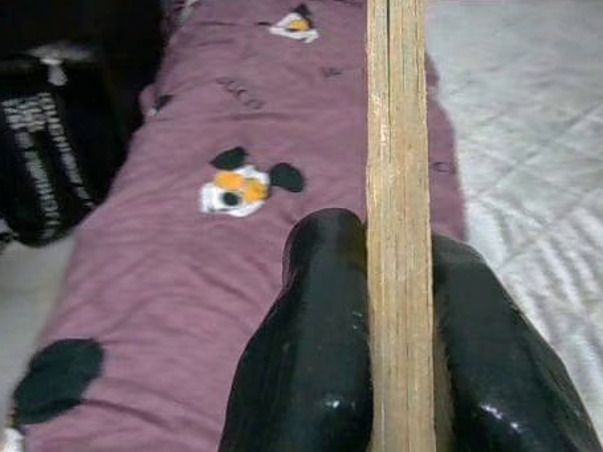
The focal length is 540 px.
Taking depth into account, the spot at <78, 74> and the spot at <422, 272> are 112.9 cm apart.
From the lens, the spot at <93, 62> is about 104.7 cm away.
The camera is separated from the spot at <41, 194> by 117.2 cm.
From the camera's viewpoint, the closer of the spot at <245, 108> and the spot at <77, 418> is the spot at <77, 418>.
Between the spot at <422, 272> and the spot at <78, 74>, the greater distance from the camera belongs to the spot at <78, 74>.
